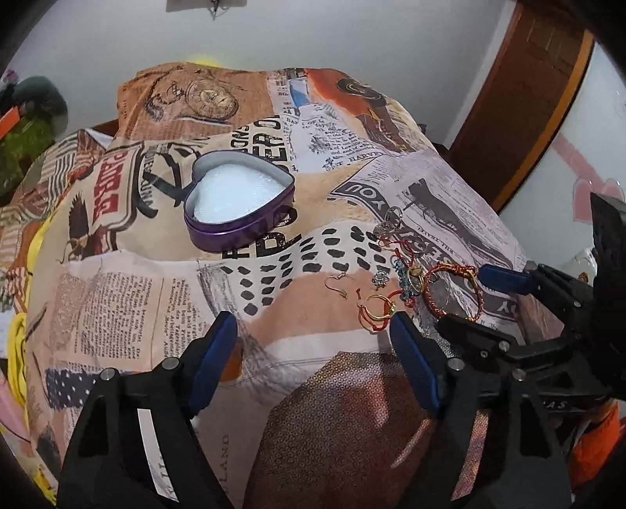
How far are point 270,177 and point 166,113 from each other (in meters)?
0.350

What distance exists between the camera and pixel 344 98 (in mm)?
554

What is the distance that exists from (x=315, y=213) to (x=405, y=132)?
17.80 inches

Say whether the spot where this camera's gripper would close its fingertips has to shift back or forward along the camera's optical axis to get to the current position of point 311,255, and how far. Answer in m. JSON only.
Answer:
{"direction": "forward", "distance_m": 0.033}

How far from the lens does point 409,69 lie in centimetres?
120.9

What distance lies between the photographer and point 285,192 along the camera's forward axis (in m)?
0.202

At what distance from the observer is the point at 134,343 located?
0.116 meters

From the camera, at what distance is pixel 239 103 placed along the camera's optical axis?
464mm

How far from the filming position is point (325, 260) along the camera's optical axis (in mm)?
159

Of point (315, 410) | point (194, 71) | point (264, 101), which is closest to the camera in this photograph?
point (315, 410)

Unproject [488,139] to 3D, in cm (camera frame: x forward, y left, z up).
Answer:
(140.9, -141.7, 91.6)

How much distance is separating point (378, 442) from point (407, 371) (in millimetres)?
38

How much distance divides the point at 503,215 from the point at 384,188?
124.1cm

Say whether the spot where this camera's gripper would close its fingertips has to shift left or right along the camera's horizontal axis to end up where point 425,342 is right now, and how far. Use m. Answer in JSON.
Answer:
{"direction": "right", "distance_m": 0.046}

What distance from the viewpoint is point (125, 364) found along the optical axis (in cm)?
10.6

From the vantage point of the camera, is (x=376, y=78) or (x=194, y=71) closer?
(x=194, y=71)

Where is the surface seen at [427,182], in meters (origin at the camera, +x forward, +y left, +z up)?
(0.291, -0.154, 0.094)

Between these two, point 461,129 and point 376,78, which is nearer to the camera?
point 376,78

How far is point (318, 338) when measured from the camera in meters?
0.123

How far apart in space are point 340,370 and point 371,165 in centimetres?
21.8

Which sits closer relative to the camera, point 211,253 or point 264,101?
point 211,253

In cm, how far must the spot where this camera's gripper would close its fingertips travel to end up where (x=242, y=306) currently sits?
5.8

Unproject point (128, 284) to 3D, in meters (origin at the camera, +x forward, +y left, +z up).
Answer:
(0.140, 0.139, -0.024)

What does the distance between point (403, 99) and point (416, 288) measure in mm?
1811

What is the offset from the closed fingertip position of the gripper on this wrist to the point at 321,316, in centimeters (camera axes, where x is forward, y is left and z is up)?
(0.2, -0.5, -0.2)

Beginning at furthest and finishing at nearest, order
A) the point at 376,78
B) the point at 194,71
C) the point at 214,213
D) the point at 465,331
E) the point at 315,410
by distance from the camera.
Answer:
the point at 376,78 → the point at 194,71 → the point at 214,213 → the point at 465,331 → the point at 315,410

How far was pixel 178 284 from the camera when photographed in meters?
0.160
